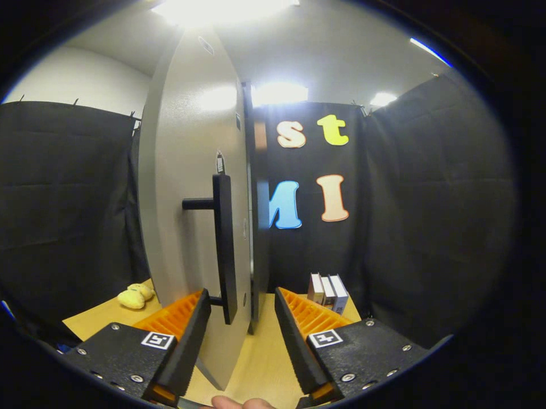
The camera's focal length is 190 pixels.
Prompt: Camera-to-spot at (94, 278) range? I need it in m.
Response: 0.653 meters

Prompt: the depth at the spot at (381, 150)? I need it in m.
Response: 0.881 meters

Prompt: Camera distance of the spot at (330, 186)? I need it in m.
Response: 0.993 meters

Prompt: How far off is the spot at (323, 226) from whoever took this picture? I need it in m.
Response: 0.979 meters

Prompt: What distance is there between the spot at (330, 186) and the spot at (323, 226)? I need it in m.
Response: 0.253 meters

Prompt: how far away is the spot at (340, 152) from the camera in this shot
I need it in m.
Response: 1.008 meters

Prompt: Give me the direct distance from the spot at (322, 121) to the spot at (85, 196). I need it in m.
Response: 1.561 meters

Prompt: Give me the direct distance from the spot at (381, 150) to the spot at (94, 278). I need it in m.
Response: 1.916 meters

